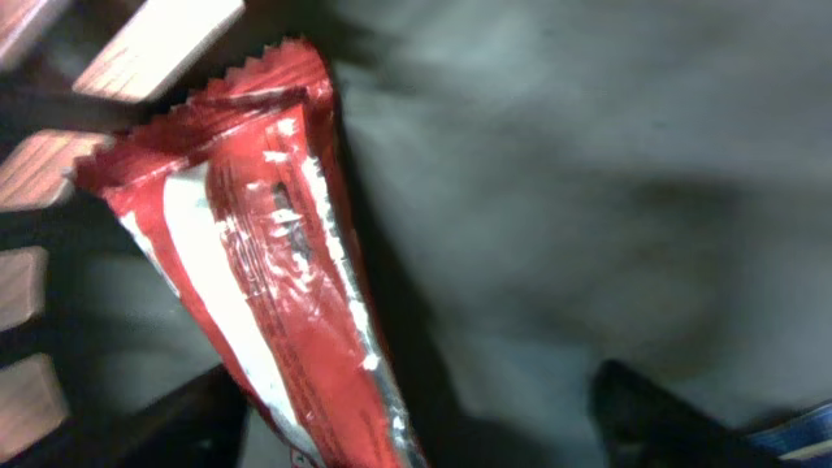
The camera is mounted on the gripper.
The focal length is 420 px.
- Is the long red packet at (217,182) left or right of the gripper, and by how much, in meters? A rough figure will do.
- Left 0.03 m
